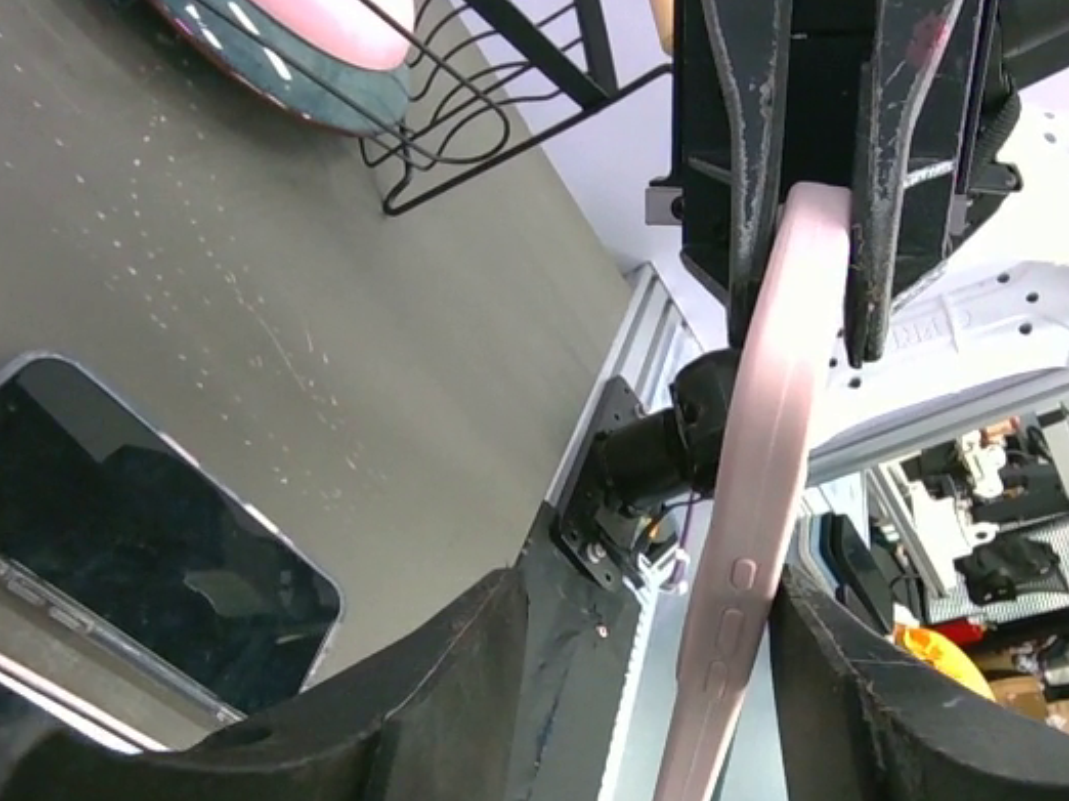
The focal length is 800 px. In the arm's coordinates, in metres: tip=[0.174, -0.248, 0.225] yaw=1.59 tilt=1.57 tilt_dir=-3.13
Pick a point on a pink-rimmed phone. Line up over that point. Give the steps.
Pink-rimmed phone: at (801, 298)
Where the gripper would land: (87, 794)
Gap right in the picture: about -0.029 m (as if seen from straight overhead; perspective puts the point's pixel right of the landing spot)
Gap up in the picture: about 0.018 m
Picture right, in the arm's axes = (cos(yaw), sin(yaw)) = (cos(1.59), sin(1.59)) = (-0.019, 1.000)
Picture up, in the arm's axes = (-sin(yaw), cos(yaw)) = (-1.000, -0.019)
Move = gap right * picture right + gap up * picture up = -0.029 * (-0.019, 1.000) + 0.018 * (-1.000, -0.019) = (-0.017, -0.029) m
New position = tip + move = (0.174, -0.248) + (-0.017, -0.029) = (0.157, -0.277) m
Length of the move = sqrt((-0.017)^2 + (-0.029)^2) = 0.034 m
Lined up already (within 0.02 m)? 0.034 >= 0.02, so no
